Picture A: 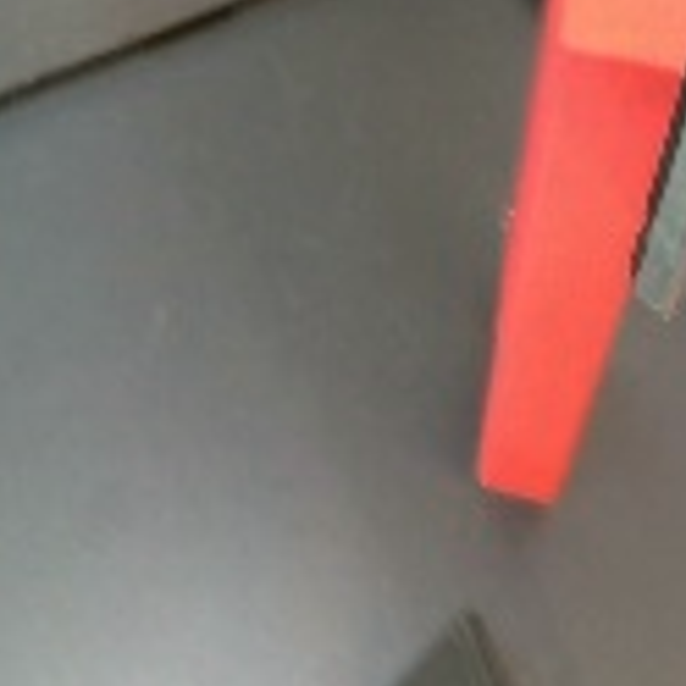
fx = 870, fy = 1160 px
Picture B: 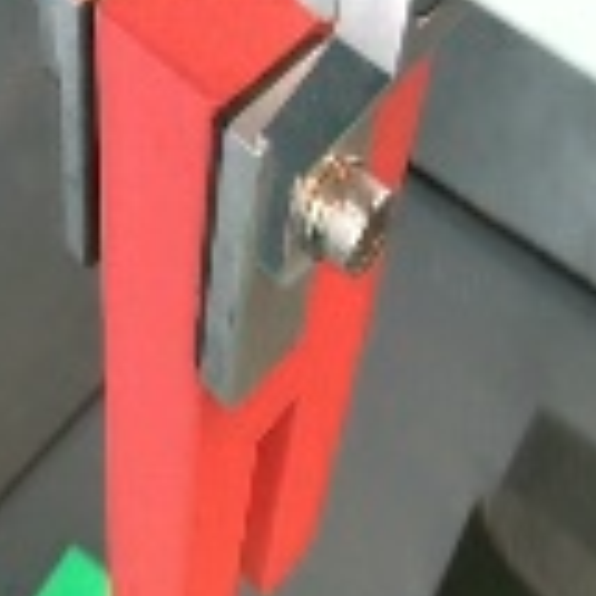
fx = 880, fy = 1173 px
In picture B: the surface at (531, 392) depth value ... 22.7 in
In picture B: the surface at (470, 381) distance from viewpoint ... 22.6 in
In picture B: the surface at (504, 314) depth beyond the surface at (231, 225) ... 19.2 in
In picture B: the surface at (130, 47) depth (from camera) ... 4.9 in
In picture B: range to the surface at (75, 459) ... 19.6 in
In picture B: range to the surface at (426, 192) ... 26.2 in
